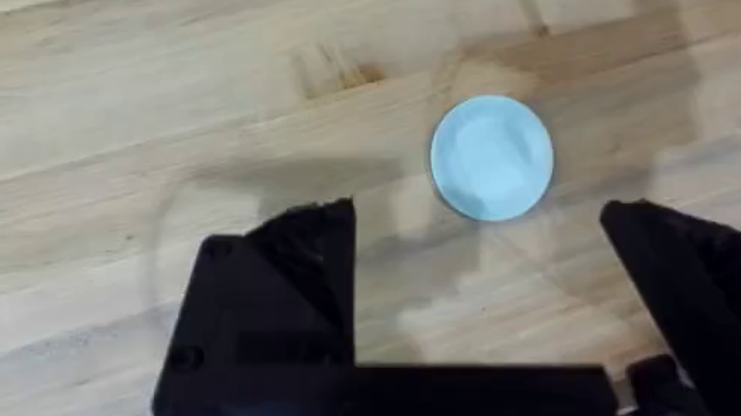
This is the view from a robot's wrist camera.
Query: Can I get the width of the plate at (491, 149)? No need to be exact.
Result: My estimate is 11 cm.
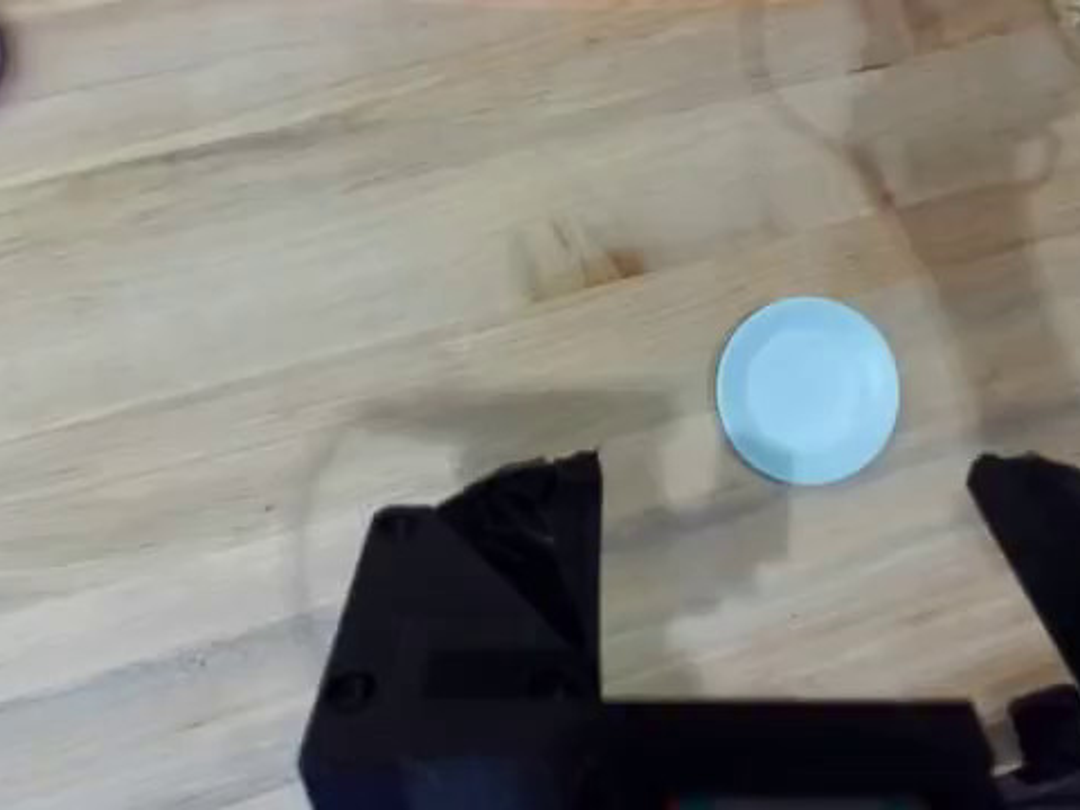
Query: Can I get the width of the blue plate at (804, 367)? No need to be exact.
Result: My estimate is 11 cm.
